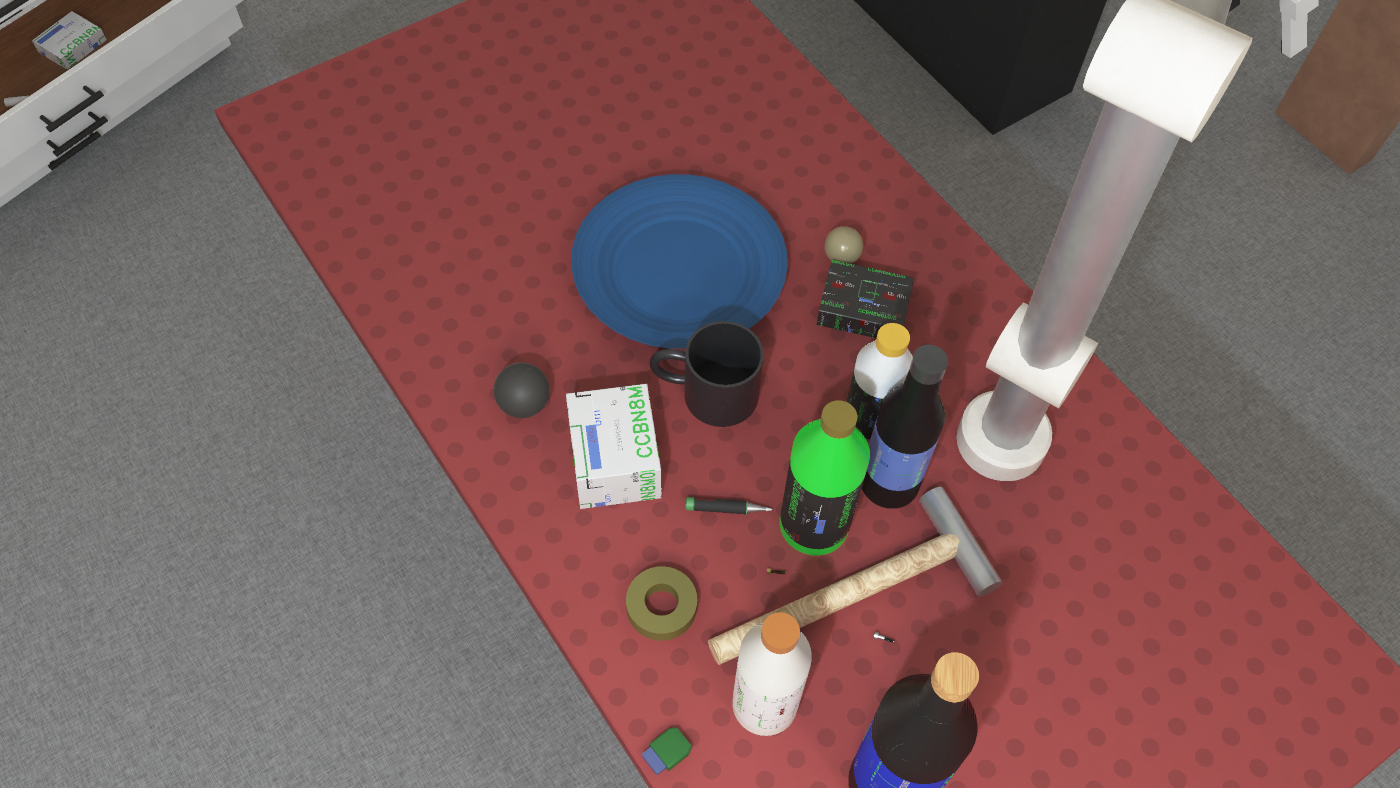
Any idea how far the bottle @ column 771, row 675 is from the box @ column 863, row 299? No need to be exact. Say it as you would aloud. -> forty-eight centimetres
Looking from the camera, how much further away is the point at column 86, row 372 than the ball @ column 844, row 245? No need to be exact. Say it as you would aloud. -> seventy centimetres
Compared with the box @ column 863, row 299, is the bottle @ column 771, row 675 closer to the camera? (yes/no) -> yes
Pick the nearer of the point at column 350, row 112 and the point at column 1219, row 120. -> the point at column 350, row 112
which one is more distant the point at column 276, row 777 or the mug @ column 717, row 364 -> the point at column 276, row 777
What is the Euclidean distance between the mug @ column 717, row 364 and the ball @ column 844, row 245? No need to be exact. Say it as you would aloud. -> nineteen centimetres
From the camera, how far is the point at column 967, row 375? No need to be exact. Say it as you would aloud. -> one hundred thirty-six centimetres
How far away from the viewer does the point at column 898, row 320 sit? No need to be exact. Say it as you would aloud. -> one hundred thirty-six centimetres
